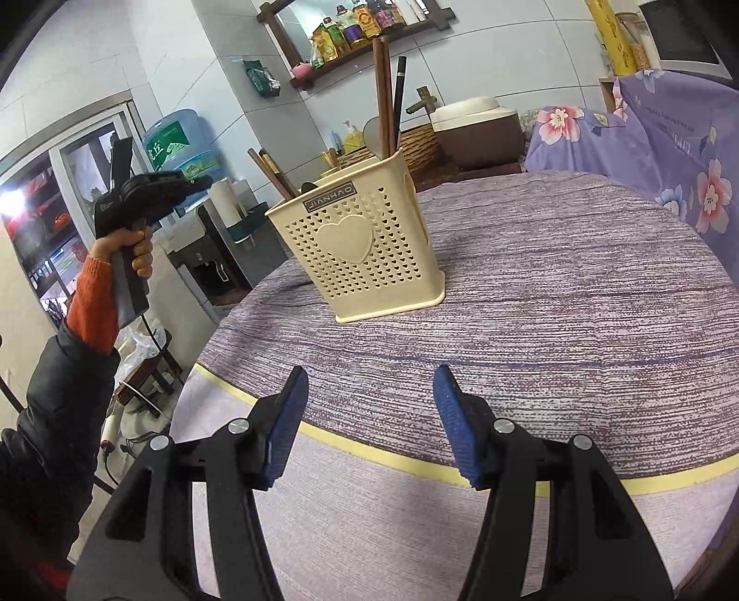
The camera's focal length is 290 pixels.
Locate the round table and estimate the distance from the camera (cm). (554, 301), 22 cm
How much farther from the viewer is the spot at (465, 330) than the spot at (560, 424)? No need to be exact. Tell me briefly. Looks like 11 cm.
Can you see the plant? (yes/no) no
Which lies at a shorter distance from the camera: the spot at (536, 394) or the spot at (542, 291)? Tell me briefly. Looks like the spot at (536, 394).
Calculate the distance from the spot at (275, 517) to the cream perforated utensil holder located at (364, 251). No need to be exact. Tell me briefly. ~25 cm
